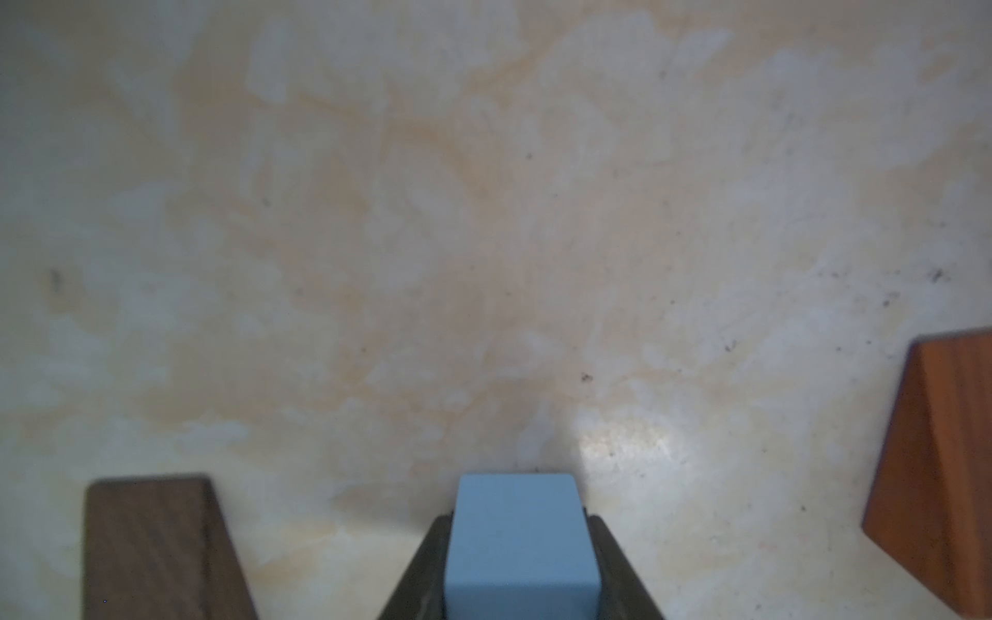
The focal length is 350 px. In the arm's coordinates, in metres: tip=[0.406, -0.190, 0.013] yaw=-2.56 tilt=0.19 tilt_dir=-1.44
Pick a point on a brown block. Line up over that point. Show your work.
Brown block: at (160, 560)
Spot straight below the gripper: (508, 525)
Error right in the picture ≈ -0.083 m
Error up in the picture ≈ 0.004 m
Picture right, in the arm's axes = (cos(yaw), sin(yaw)) = (cos(-2.56), sin(-2.56)) = (-0.836, -0.549)
Picture up, in the arm's axes = (-sin(yaw), cos(yaw)) = (0.549, -0.836)
Move = error right × picture right + error up × picture up = -0.083 × (-0.836, -0.549) + 0.004 × (0.549, -0.836) = (0.072, 0.042) m
Goal = tip + move = (0.406, -0.190) + (0.072, 0.042) = (0.478, -0.148) m
Length of the move = √(0.072² + 0.042²) = 0.083 m
Already lined up (within 0.02 m)? 0.083 ≥ 0.02, so no
